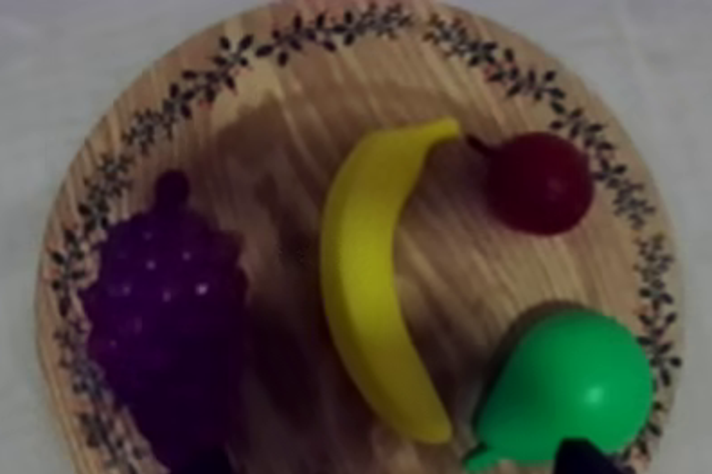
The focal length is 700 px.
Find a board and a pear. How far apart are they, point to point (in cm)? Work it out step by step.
Board: at (284, 160), depth: about 30.6 cm
Pear: at (570, 386), depth: about 27.6 cm
Gap in the image plane: about 15.7 cm
Depth gap = 30.6 - 27.6 = 3.0 cm
Distance = sqrt(gap in the image plane^2 + depth gap^2) = sqrt(15.7^2 + 3.0^2) = 16.0 cm
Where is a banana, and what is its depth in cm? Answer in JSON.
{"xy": [374, 270], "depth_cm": 28.0}
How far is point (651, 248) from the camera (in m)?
0.334
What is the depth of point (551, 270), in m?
0.331
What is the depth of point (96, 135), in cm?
28.0
